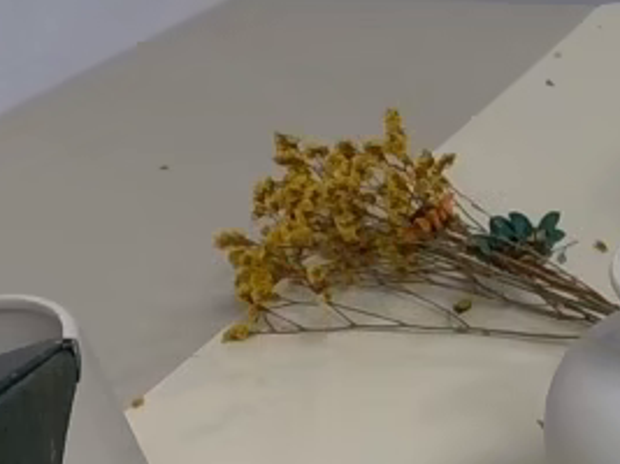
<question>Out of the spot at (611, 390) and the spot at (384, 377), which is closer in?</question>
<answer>The spot at (611, 390)</answer>
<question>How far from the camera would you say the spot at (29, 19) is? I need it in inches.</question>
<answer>Approximately 31.2 in</answer>
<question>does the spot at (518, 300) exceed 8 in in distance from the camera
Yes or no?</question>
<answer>Yes</answer>
